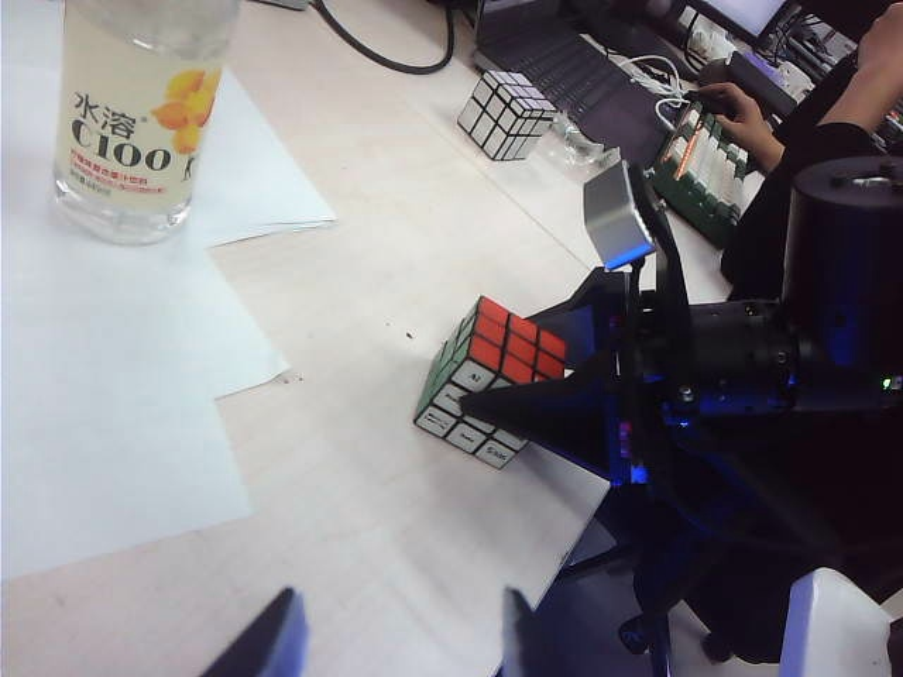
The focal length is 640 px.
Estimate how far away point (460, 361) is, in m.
0.315
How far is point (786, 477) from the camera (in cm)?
73.2
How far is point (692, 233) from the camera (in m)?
0.736
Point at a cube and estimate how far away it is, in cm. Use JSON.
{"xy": [505, 116], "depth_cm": 58.3}
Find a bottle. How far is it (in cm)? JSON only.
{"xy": [143, 59], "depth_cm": 25.9}
